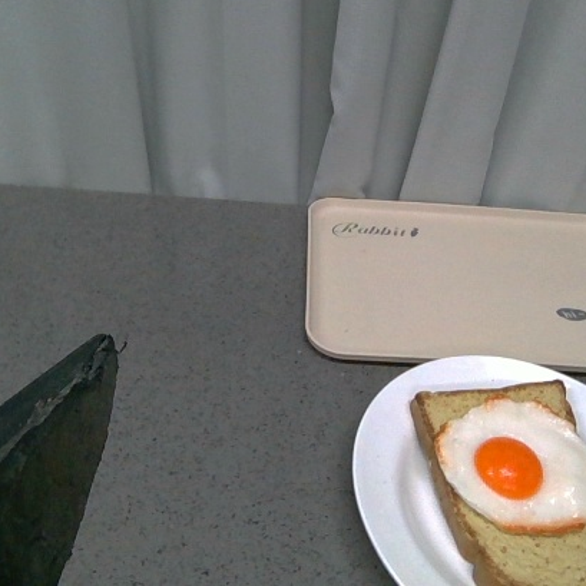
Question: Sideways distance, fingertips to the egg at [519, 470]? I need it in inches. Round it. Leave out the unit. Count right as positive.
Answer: 5

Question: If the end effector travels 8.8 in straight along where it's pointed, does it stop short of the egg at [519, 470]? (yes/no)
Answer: No

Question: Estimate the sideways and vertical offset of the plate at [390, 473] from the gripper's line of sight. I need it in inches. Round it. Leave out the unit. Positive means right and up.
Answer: 2, -10

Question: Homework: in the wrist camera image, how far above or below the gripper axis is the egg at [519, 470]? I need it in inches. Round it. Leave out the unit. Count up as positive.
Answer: -9

